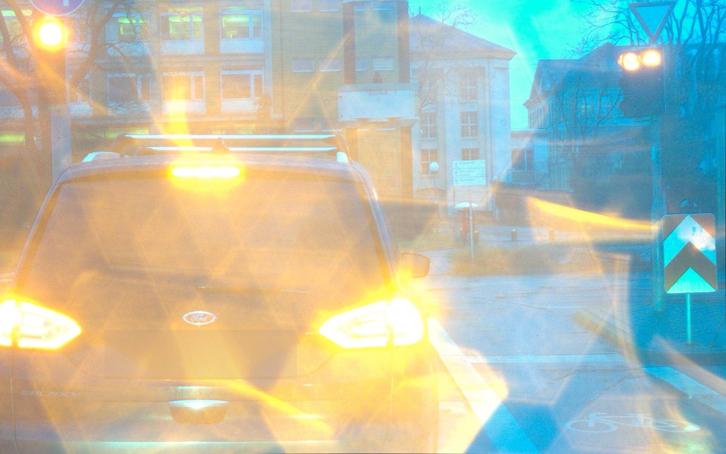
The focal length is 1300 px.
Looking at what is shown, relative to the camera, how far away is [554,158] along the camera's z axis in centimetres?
1267

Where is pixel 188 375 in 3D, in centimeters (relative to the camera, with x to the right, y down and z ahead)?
(-62, 55, 466)

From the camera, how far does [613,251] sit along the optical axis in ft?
41.3

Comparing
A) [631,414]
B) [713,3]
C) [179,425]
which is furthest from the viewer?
[713,3]

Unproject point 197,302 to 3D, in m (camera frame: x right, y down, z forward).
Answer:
(-0.60, 0.29, 4.76)

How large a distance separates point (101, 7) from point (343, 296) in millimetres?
8538

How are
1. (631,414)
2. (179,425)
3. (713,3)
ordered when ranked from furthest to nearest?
1. (713,3)
2. (631,414)
3. (179,425)

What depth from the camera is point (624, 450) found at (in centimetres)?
1233

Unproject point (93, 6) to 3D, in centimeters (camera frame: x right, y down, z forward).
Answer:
(-260, -208, 1260)

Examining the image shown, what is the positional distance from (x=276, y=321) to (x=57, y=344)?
32.1 inches

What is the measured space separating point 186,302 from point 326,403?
633 millimetres

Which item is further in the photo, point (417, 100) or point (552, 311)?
point (417, 100)

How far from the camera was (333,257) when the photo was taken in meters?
4.79

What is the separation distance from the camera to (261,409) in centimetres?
467

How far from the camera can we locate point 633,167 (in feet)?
41.1

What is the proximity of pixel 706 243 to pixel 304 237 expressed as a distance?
329 inches

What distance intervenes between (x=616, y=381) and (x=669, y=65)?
3.05 meters

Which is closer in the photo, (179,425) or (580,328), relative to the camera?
(179,425)

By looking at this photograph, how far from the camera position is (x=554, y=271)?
1258cm

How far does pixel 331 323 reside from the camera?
4756mm

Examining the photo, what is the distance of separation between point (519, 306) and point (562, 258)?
0.62 metres

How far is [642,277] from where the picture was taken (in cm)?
1249
